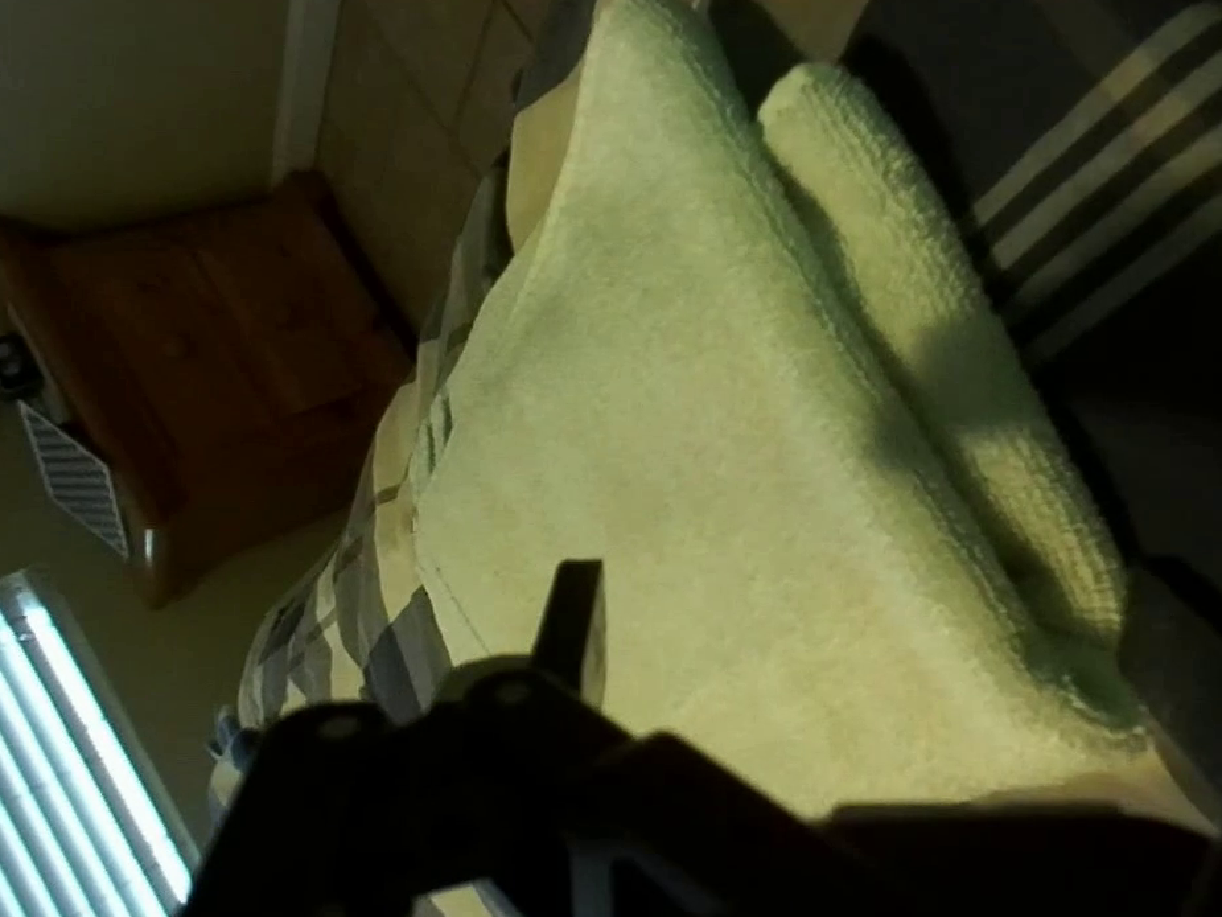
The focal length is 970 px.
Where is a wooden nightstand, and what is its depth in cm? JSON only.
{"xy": [200, 320], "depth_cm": 204.7}
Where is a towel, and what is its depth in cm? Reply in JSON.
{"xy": [704, 422], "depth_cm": 26.4}
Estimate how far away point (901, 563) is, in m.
0.21
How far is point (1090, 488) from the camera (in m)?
0.21
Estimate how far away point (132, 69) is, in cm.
180.1
